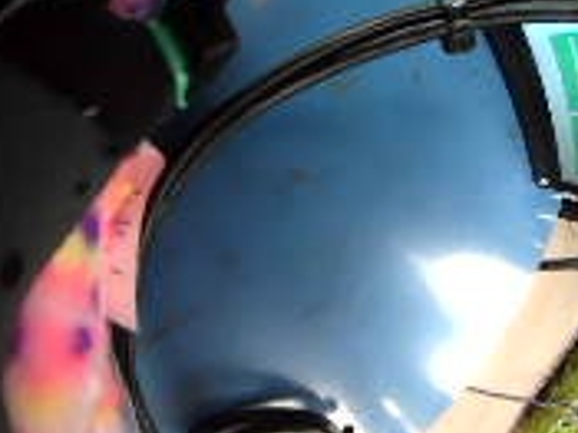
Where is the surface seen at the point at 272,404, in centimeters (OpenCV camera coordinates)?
(-1.1, 7.7, 8.7)

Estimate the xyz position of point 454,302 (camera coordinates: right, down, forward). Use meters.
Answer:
(0.086, 0.044, 0.106)

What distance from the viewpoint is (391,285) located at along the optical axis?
0.306 feet

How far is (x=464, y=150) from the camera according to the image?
0.094 meters

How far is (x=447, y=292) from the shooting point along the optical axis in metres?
0.103

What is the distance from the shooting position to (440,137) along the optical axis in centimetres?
9.0

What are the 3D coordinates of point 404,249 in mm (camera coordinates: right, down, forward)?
(46, 13, 92)

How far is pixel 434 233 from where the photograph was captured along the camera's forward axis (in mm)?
96

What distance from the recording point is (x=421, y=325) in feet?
0.334

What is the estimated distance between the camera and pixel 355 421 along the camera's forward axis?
10.0cm

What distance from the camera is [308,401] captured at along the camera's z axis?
0.091 metres

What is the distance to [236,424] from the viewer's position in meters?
0.077
